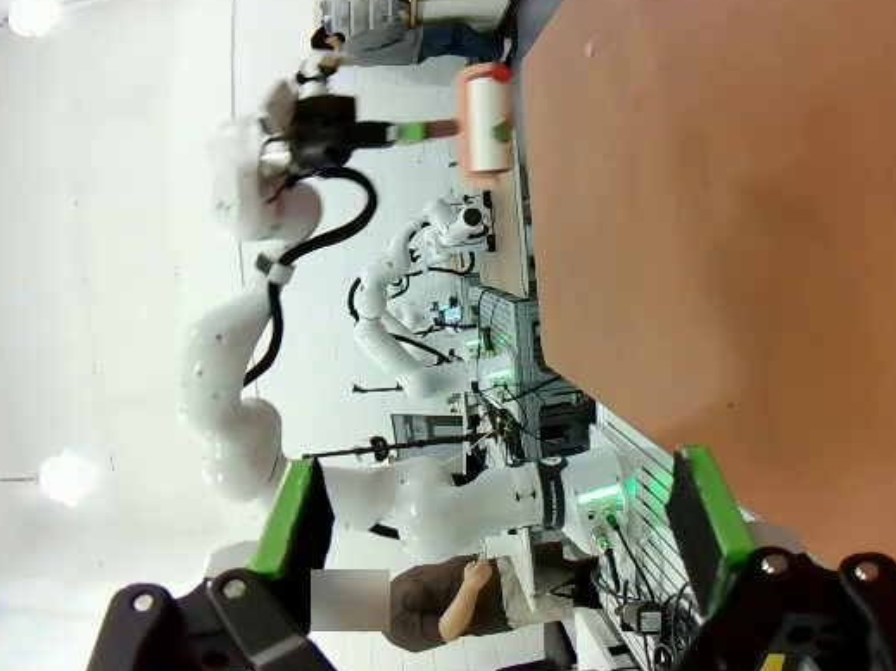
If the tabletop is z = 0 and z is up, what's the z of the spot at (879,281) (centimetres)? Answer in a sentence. The spot at (879,281) is 0.0 cm above the tabletop.
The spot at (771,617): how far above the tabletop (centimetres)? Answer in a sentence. Relative to the tabletop, the height of the spot at (771,617) is 21.4 cm.
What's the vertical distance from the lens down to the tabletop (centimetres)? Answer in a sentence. The lens's height over the tabletop is 27.0 cm.
